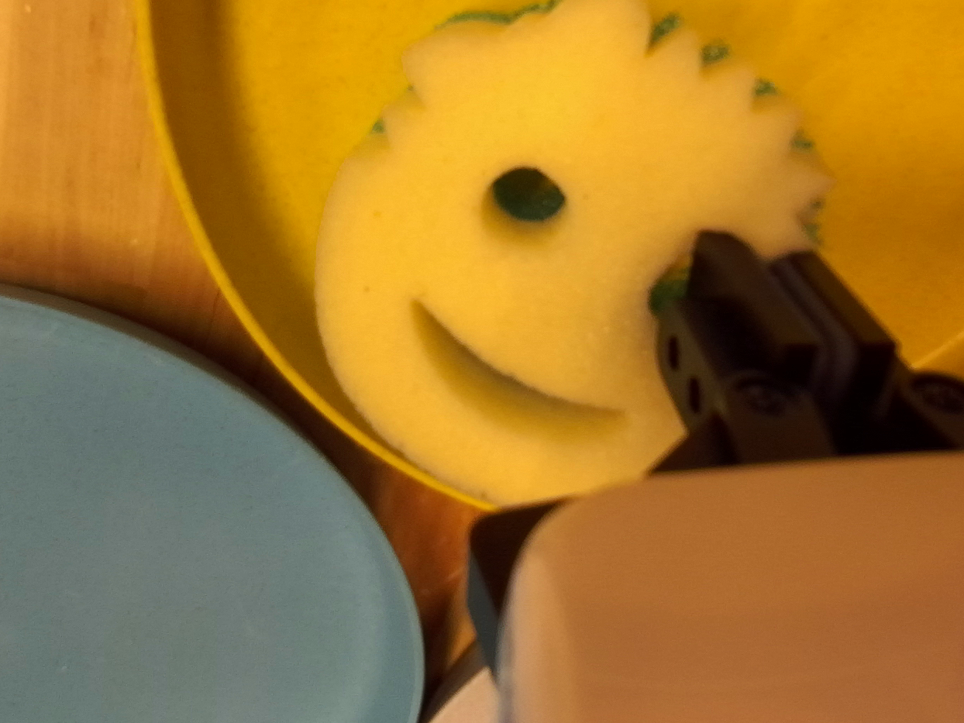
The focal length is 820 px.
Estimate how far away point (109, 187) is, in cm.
18.8
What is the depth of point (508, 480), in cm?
16.7
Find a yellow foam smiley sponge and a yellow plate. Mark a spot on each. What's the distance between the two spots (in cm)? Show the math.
Yellow foam smiley sponge: at (579, 144), depth: about 14.3 cm
Yellow plate: at (945, 16), depth: about 18.6 cm
Difference in the image plane: about 9.9 cm
Depth difference = 18.6 - 14.3 = 4.3 cm
Straight-line distance = sqrt(difference in the image plane^2 + depth difference^2) = sqrt(9.9^2 + 4.3^2) = 10.8 cm
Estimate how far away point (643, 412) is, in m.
0.160
